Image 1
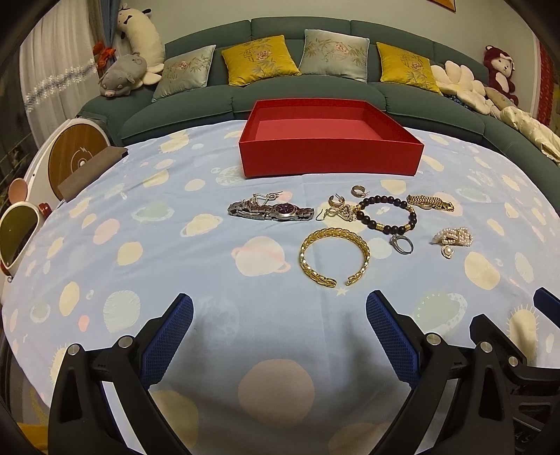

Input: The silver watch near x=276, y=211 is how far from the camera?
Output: about 21.4 centimeters
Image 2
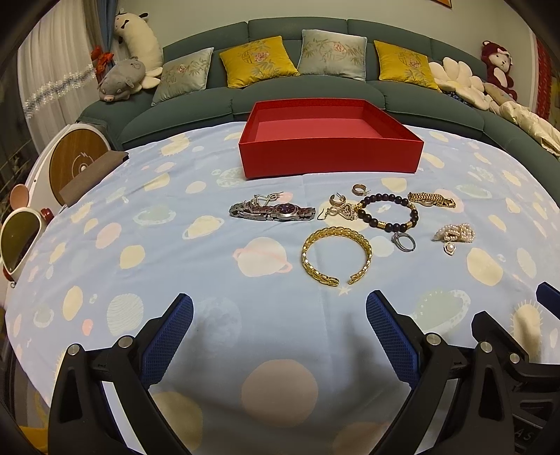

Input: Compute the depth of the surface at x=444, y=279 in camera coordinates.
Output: about 14.4 centimeters
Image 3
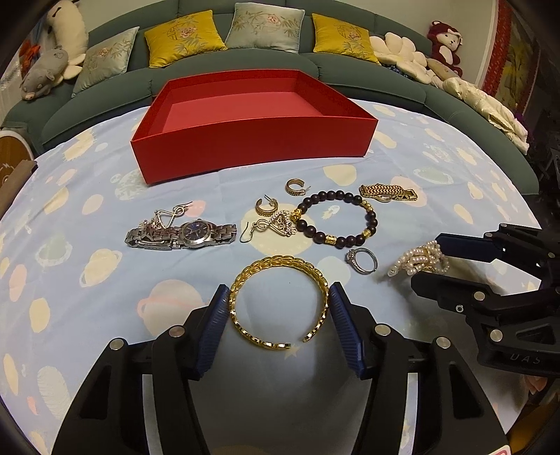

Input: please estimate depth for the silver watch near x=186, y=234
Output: about 14.2 centimeters
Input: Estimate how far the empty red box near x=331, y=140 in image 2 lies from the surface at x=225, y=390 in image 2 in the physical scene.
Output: about 25.7 centimeters
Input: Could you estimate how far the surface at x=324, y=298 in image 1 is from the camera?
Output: about 15.2 centimeters
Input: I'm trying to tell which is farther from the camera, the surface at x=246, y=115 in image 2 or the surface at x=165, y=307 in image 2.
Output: the surface at x=246, y=115 in image 2
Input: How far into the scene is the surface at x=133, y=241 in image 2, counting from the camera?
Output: about 21.2 centimeters
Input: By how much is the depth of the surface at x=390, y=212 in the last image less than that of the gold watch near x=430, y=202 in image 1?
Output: 3.2 centimeters
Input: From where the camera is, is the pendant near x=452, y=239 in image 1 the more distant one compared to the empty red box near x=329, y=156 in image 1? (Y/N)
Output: N
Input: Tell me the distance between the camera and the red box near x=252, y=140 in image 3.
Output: about 17.5 centimeters
